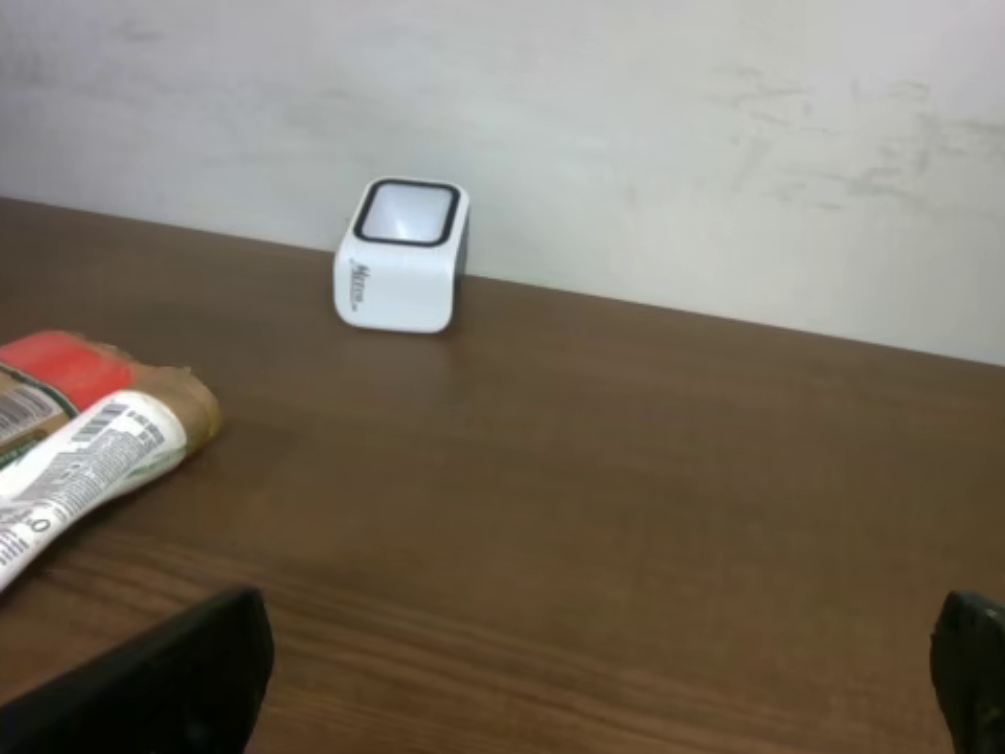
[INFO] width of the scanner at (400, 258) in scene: 9.4 cm
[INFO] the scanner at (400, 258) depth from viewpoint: 51.0 cm
